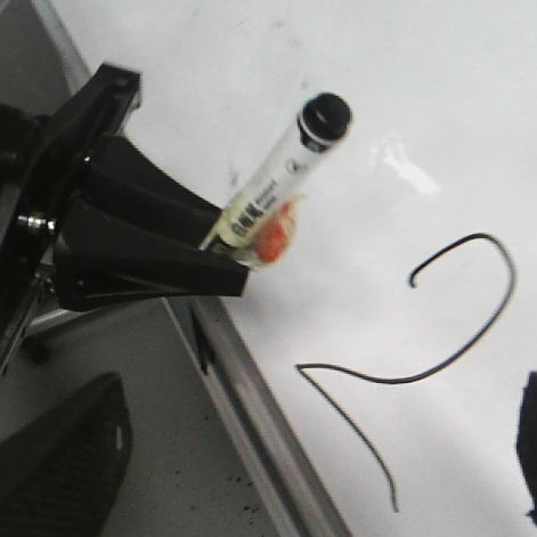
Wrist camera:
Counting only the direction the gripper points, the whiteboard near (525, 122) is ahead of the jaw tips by 167mm.
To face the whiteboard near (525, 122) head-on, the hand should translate 91mm to the right and 40mm up.
